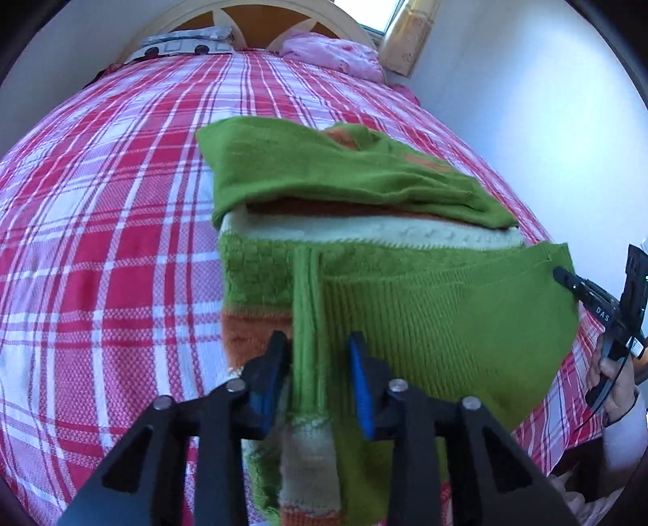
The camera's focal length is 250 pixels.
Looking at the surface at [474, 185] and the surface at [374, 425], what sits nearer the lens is the surface at [374, 425].
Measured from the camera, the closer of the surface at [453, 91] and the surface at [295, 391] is the surface at [295, 391].
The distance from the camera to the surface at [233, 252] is 0.130 meters.
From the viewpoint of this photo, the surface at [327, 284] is 0.146 meters away.
